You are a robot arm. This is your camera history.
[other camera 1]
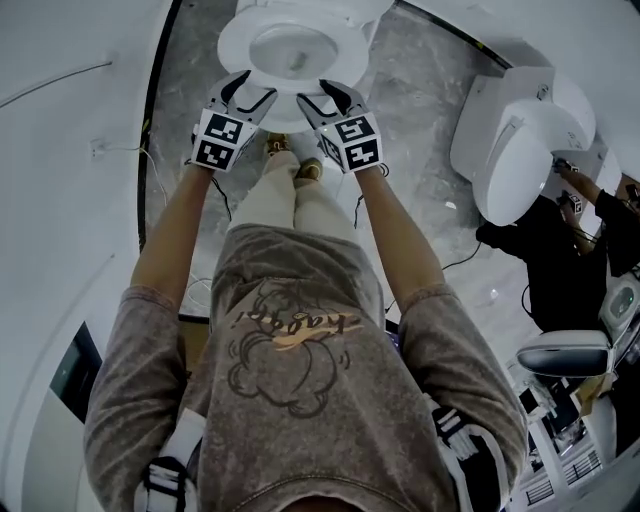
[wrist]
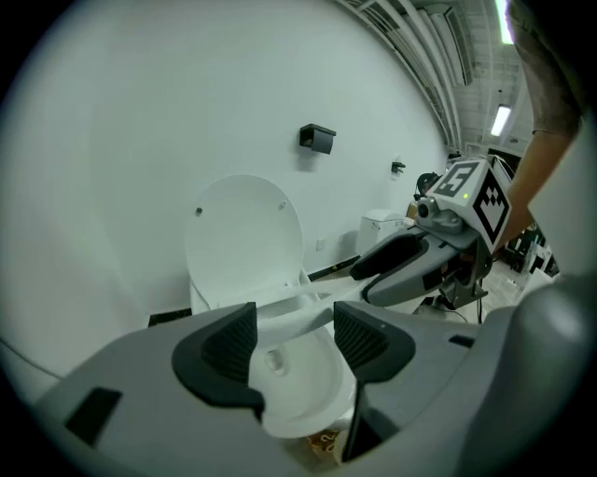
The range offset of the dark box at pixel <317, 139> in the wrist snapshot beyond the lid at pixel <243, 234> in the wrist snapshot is 210 mm.
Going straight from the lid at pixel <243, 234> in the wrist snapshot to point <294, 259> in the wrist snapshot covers 198 mm.
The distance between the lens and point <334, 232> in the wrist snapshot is 1102 mm.
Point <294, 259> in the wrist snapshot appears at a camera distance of 503 mm.
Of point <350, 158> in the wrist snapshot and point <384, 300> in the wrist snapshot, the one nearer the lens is point <384, 300> in the wrist snapshot.
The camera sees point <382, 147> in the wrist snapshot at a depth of 1032 mm.
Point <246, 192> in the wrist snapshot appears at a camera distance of 388 mm.
